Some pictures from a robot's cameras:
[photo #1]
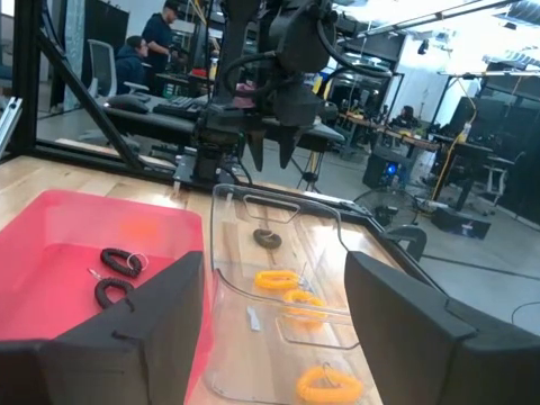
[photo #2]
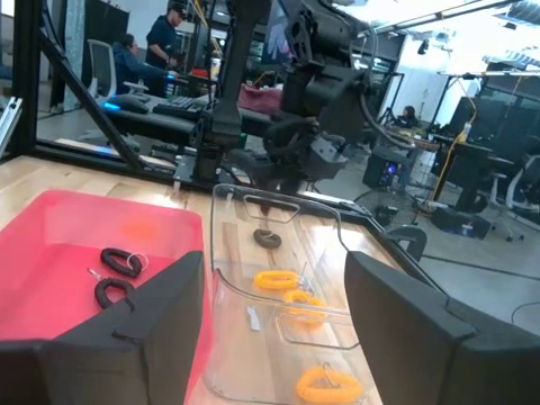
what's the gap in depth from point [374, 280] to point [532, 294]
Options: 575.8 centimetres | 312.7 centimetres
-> 312.7 centimetres
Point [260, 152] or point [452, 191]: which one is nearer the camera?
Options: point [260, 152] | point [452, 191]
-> point [260, 152]
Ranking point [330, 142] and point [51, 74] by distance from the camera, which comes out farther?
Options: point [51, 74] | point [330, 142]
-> point [51, 74]
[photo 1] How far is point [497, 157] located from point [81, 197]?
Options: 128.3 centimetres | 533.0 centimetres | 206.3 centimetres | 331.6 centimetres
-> 533.0 centimetres
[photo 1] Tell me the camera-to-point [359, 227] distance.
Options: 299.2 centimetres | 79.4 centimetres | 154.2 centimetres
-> 79.4 centimetres
